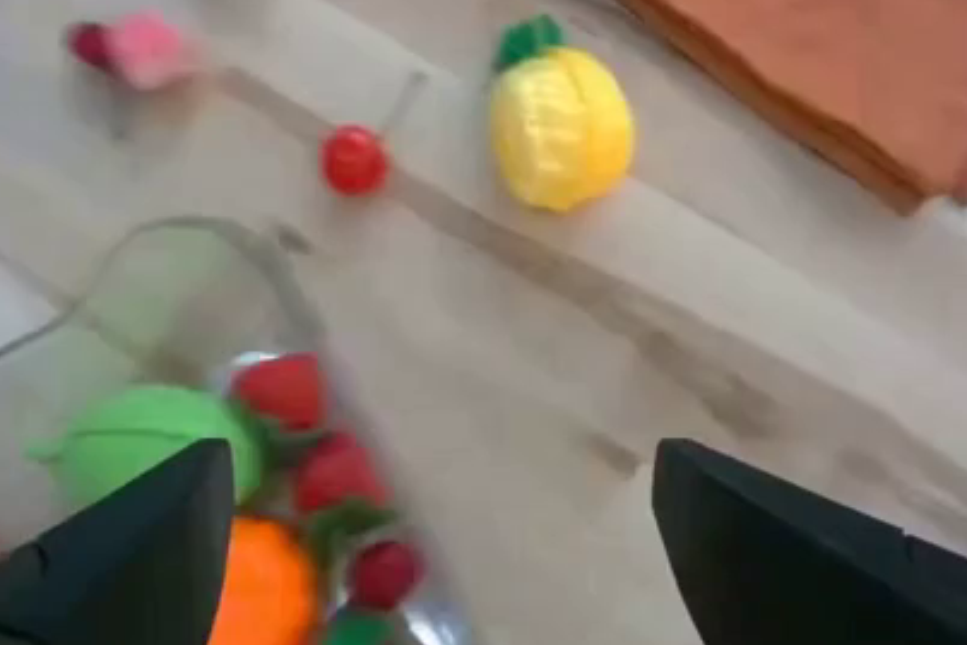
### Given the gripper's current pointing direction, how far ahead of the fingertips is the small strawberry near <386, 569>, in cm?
11.7 centimetres forward.

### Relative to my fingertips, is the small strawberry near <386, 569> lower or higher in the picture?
In the picture, the small strawberry near <386, 569> appears lower than the fingertips.

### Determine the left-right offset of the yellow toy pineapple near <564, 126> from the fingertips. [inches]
1.8 inches right, approximately.

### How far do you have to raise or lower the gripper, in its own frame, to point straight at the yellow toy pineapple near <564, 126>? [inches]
You'd move 1.2 inches up.

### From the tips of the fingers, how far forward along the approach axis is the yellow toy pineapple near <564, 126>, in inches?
Something like 6.8 inches.

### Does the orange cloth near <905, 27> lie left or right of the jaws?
Right, judging by the image.

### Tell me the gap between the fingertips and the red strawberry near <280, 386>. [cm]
approx 16.6 centimetres

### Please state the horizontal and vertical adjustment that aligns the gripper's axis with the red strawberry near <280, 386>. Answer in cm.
It's 5.0 centimetres left and 5.3 centimetres down.

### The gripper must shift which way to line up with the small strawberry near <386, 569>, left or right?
Confirmed: left.

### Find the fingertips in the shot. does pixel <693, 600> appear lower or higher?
In the shot, pixel <693, 600> appears lower than the fingertips.

